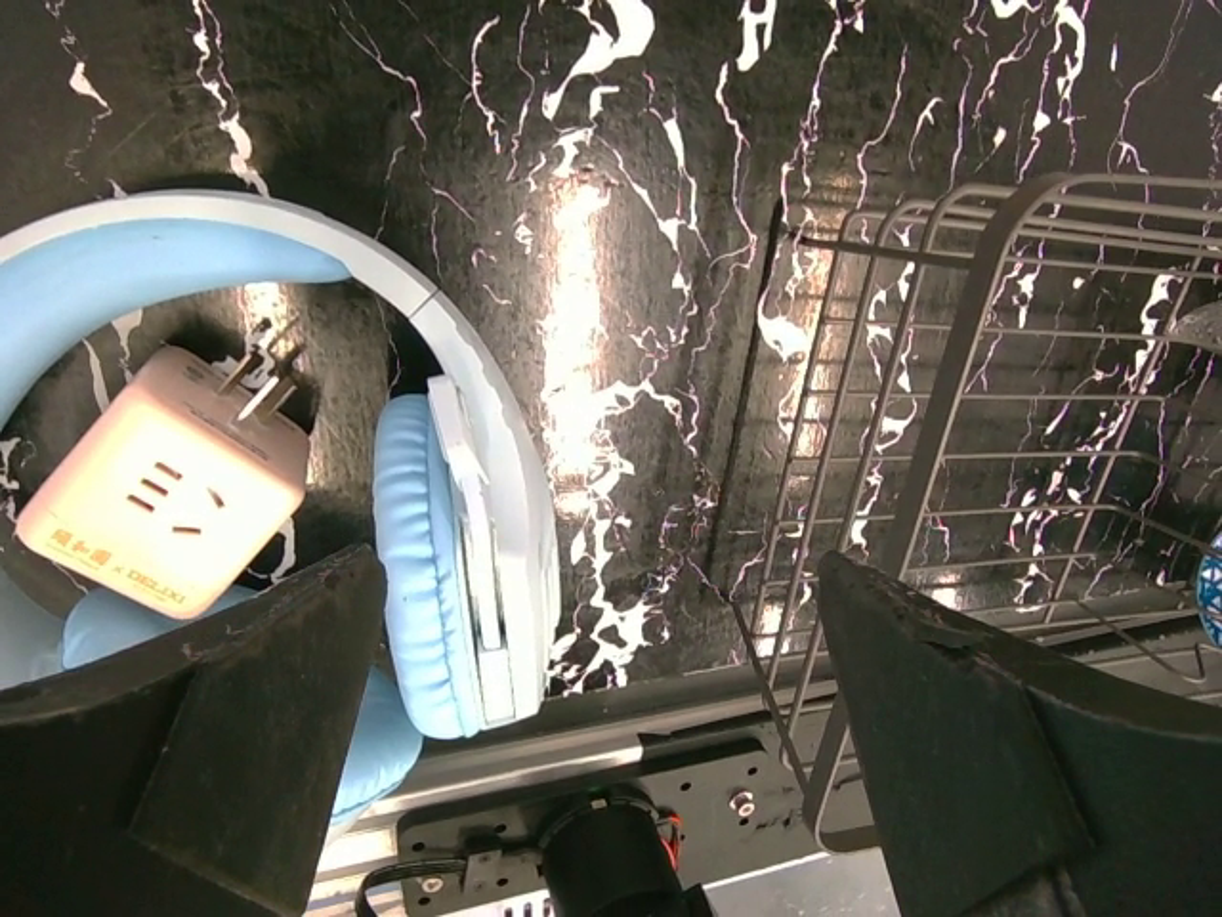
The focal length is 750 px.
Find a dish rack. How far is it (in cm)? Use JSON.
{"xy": [993, 383], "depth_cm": 36.3}
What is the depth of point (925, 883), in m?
0.101
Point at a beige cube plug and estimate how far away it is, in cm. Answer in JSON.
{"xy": [161, 501], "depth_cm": 21.0}
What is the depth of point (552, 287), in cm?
27.8
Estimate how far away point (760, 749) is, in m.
0.417
